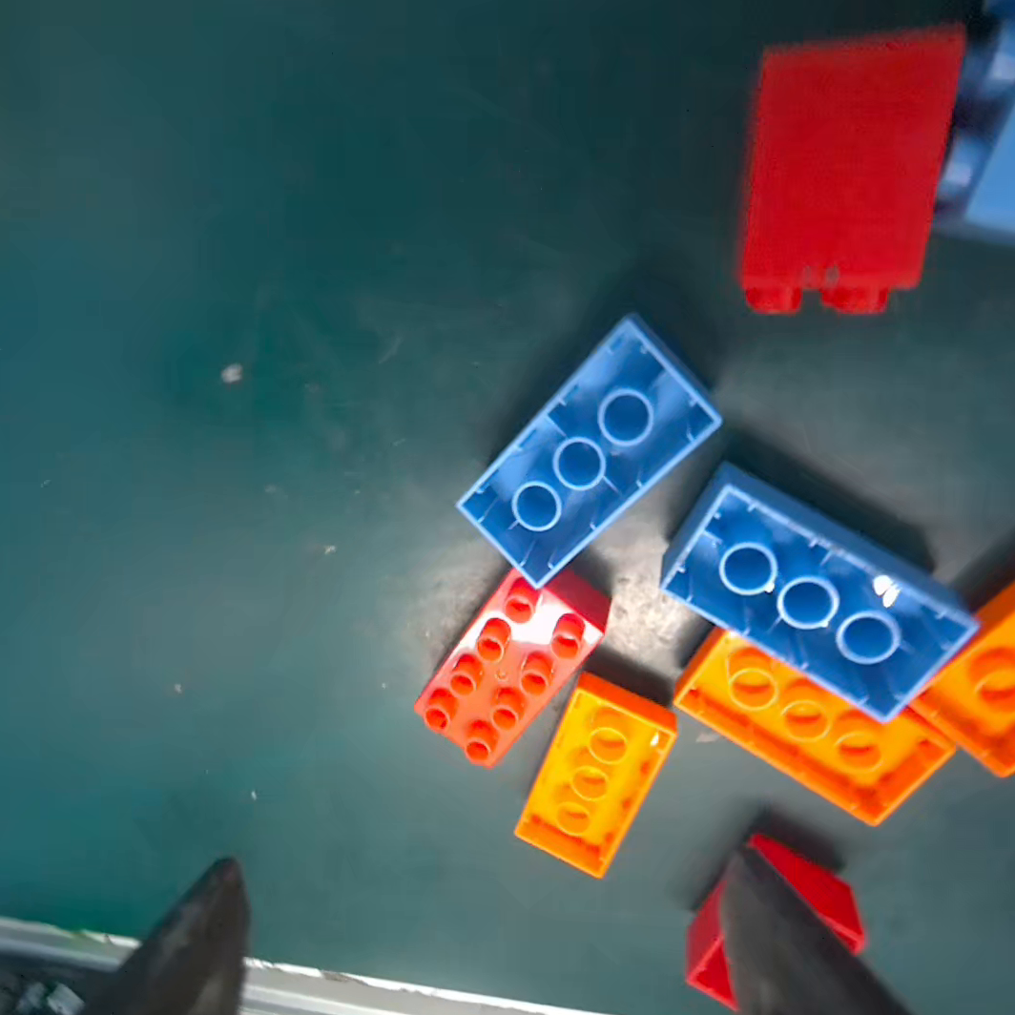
The blue brick located at (630, 414) is the target; the vertical direction the small red plastic brick located at (852, 112) needs to travel in the image is down.
With the camera unmoved, the horizontal direction the small red plastic brick located at (852, 112) must move in to be centred is left.
With respect to the red lego located at (514, 660), the small red plastic brick located at (852, 112) is positioned to the right in the frame.
